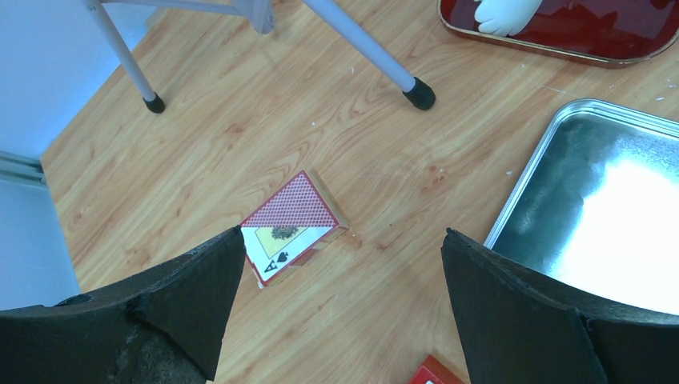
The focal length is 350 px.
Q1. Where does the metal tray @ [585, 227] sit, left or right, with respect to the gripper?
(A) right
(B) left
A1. (A) right

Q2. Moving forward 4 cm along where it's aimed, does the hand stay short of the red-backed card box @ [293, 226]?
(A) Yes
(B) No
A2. (A) Yes

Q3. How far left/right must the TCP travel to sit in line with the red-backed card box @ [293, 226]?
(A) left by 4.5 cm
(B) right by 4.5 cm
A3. (A) left by 4.5 cm

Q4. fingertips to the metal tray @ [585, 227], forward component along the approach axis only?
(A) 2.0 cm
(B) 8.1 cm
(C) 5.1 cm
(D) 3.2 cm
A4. (C) 5.1 cm

